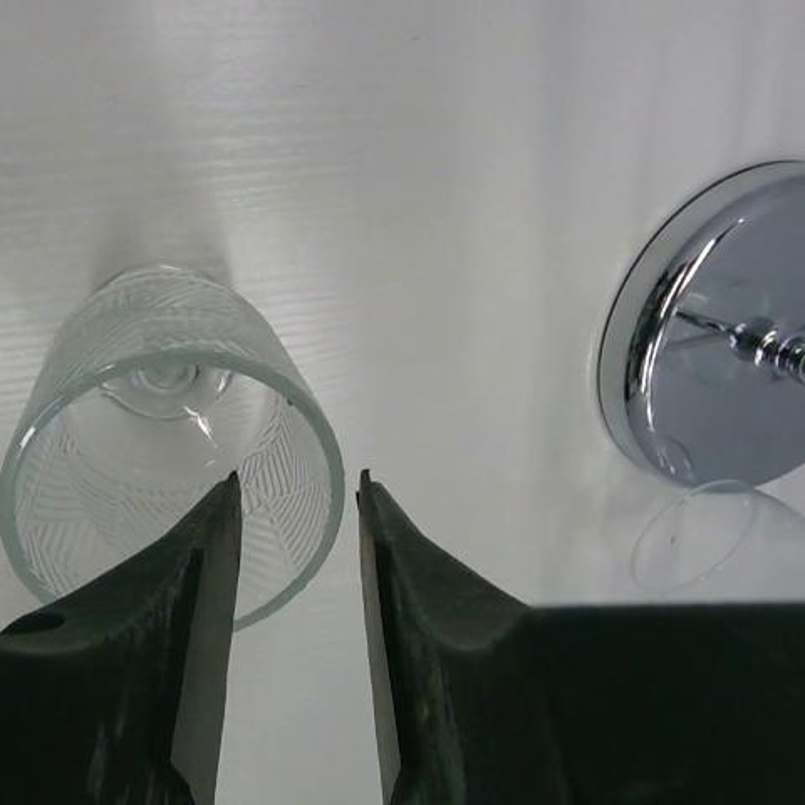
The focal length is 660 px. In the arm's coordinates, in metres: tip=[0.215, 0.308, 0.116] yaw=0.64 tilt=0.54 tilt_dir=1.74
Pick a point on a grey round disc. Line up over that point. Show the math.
Grey round disc: pixel (763, 244)
Where the gripper would land: (242, 370)
Gap right in the image ≈ 0.208 m
Gap up in the image ≈ 0.033 m
Image right, in the arm's axes = (cos(yaw), sin(yaw)) = (cos(0.64), sin(0.64)) = (0.802, 0.597)
Image up, in the arm's axes = (-sin(yaw), cos(yaw)) = (-0.597, 0.802)
Move = gap right * image right + gap up * image up = 0.208 * (0.802, 0.597) + 0.033 * (-0.597, 0.802) = (0.147, 0.151) m
Target = tip + move = (0.215, 0.308) + (0.147, 0.151) = (0.362, 0.459) m
Length of the move = sqrt(0.147^2 + 0.151^2) = 0.211 m
Lined up before moving (within 0.02 m)? 0.211 >= 0.02, so no
